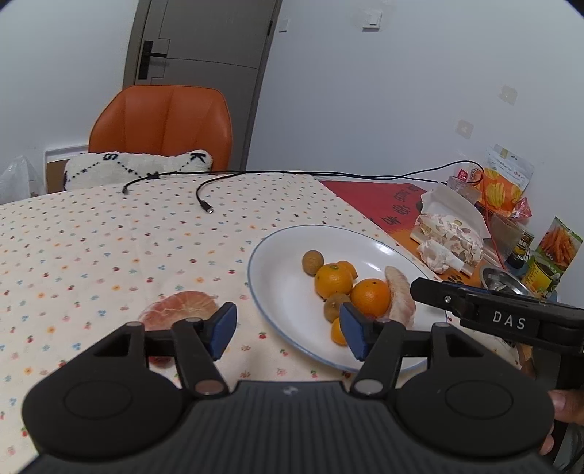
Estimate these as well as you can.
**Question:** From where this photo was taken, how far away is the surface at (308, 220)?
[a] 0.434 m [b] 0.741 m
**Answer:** a

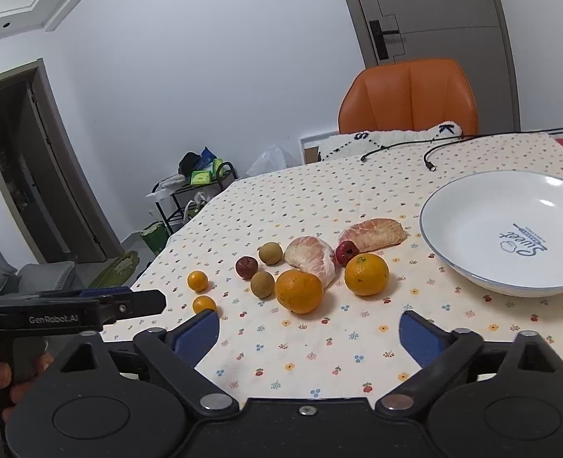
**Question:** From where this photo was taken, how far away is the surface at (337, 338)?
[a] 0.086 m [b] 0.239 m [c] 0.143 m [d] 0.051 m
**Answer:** b

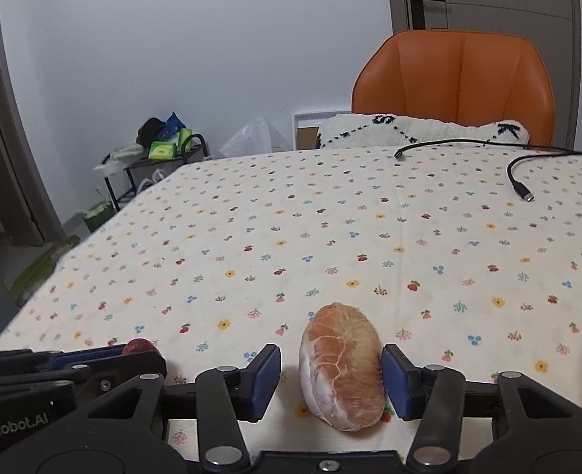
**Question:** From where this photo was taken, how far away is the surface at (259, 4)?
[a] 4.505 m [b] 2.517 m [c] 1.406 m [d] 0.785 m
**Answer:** c

